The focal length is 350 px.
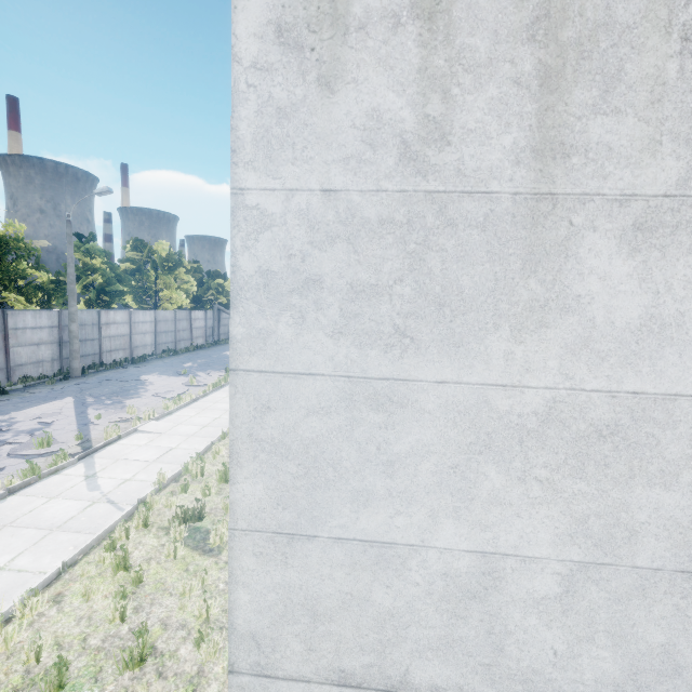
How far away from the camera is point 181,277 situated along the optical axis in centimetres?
3484

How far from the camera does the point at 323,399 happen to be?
2.69 m

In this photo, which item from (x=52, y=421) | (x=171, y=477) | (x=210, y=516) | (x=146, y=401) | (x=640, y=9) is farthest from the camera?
(x=146, y=401)

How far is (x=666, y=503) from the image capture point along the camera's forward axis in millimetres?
2562

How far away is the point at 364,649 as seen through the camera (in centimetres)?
288

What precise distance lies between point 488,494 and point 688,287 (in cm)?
203

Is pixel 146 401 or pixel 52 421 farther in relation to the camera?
pixel 146 401

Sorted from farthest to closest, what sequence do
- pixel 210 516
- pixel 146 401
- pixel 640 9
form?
pixel 146 401 → pixel 210 516 → pixel 640 9

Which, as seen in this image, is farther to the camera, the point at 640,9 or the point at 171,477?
the point at 171,477

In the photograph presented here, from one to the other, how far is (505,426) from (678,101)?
2460mm

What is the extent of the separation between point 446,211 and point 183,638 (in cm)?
606

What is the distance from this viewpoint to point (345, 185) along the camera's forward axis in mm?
2514

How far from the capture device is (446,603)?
2783 mm

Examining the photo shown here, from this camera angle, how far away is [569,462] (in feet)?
8.49

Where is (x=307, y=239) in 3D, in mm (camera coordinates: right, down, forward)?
(-286, -792, 2574)

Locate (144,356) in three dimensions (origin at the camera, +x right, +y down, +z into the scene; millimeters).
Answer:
(-15235, 776, 26141)

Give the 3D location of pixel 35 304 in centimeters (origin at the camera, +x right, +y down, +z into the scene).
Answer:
(-2036, -273, 2266)

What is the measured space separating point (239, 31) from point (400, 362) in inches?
104

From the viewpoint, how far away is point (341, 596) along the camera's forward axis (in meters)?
2.85

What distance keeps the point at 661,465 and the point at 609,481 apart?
376 millimetres

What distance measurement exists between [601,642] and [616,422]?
5.83 feet

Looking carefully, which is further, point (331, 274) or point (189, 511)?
point (189, 511)

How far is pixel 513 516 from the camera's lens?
2.66 meters
